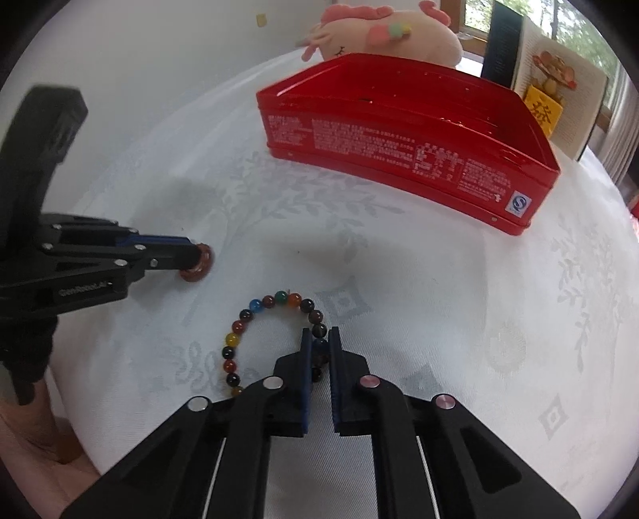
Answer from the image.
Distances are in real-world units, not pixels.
the spot at pixel [321, 280] ↔ the spot at pixel [297, 418] distance: 9.2 cm
the spot at pixel [233, 162] ↔ the spot at pixel [117, 240] distance: 14.5 cm
the spot at pixel [340, 63] ↔ the spot at pixel [490, 178] distance: 26.7 cm
closer to viewer the spot at pixel [490, 178] vs the spot at pixel [233, 162]: the spot at pixel [490, 178]
the spot at pixel [328, 117] depth (from camera): 15.4 cm
the spot at pixel [321, 280] range from camera: 14.6 cm
depth to the spot at pixel [117, 240]: 12.1 cm
closer one (the spot at pixel [297, 418], the spot at pixel [340, 63]): the spot at pixel [297, 418]
